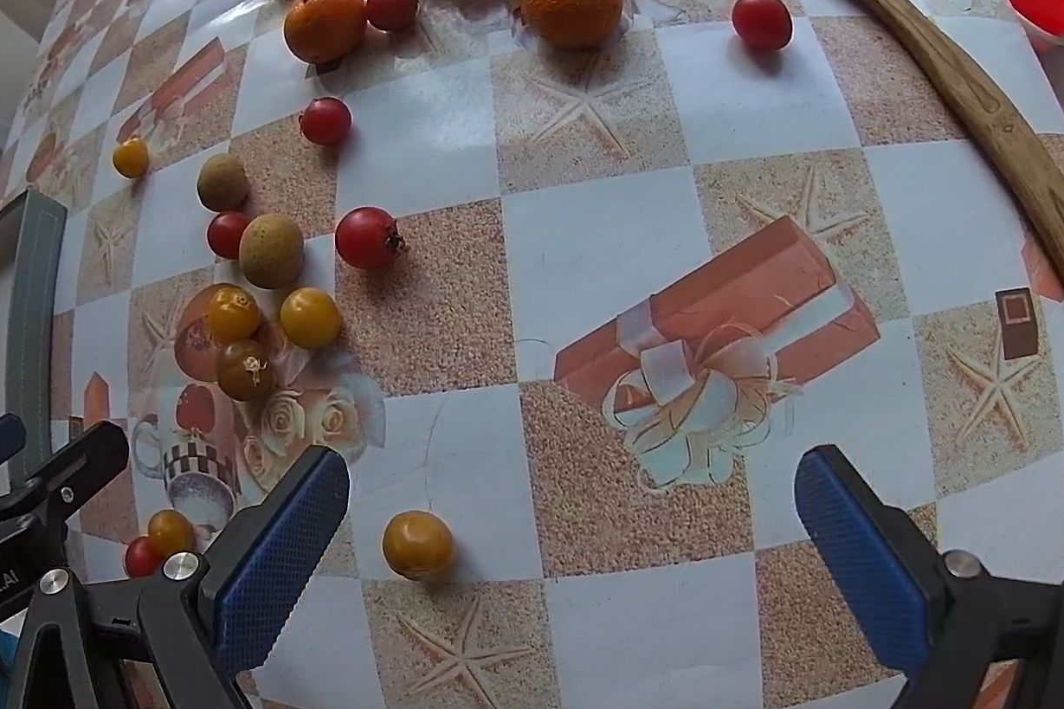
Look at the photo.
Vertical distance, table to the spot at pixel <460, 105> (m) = 0.000
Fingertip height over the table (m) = 0.030
